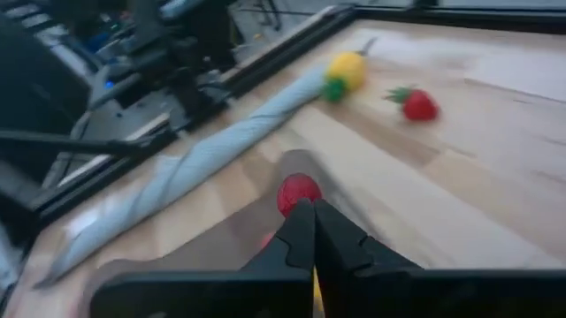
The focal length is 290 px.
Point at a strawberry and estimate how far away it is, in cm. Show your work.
Location: (413, 98)
Endpoints: (398, 87), (432, 119)
Size in pixels = √((432 − 398)² + (119 − 87)²) = 47 px
Real size ≈ 4.8 cm
Distance from the camera = focal length × real size / size in pixels = 290 × 4.8 / 47 = 29.6 cm
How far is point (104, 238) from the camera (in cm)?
37.2
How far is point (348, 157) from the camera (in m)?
0.306
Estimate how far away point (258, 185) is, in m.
0.337
